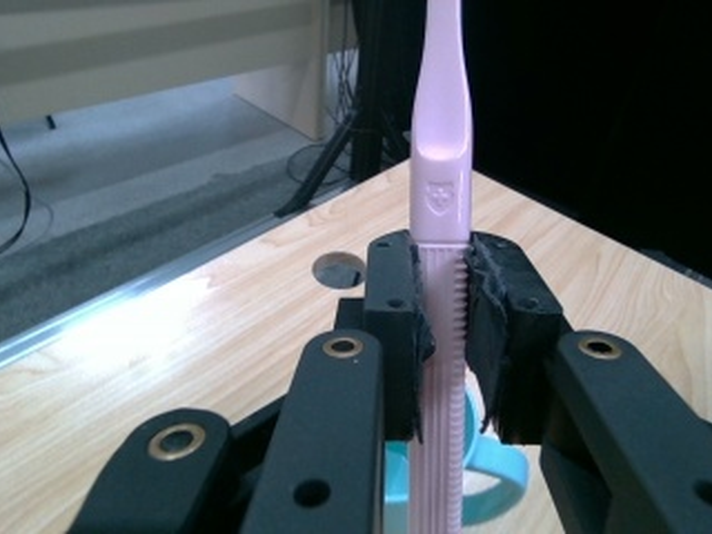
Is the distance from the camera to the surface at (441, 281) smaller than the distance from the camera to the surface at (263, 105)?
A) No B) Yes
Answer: B) Yes
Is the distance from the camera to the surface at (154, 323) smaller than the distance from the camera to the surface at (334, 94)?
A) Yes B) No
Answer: A) Yes
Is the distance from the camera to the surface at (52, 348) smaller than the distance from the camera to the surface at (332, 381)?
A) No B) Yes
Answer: A) No
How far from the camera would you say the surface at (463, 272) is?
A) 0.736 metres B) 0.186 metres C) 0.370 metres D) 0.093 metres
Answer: D) 0.093 metres
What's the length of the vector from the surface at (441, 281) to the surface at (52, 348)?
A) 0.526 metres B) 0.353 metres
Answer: B) 0.353 metres
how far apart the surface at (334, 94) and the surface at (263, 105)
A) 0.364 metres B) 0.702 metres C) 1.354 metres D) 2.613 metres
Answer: A) 0.364 metres
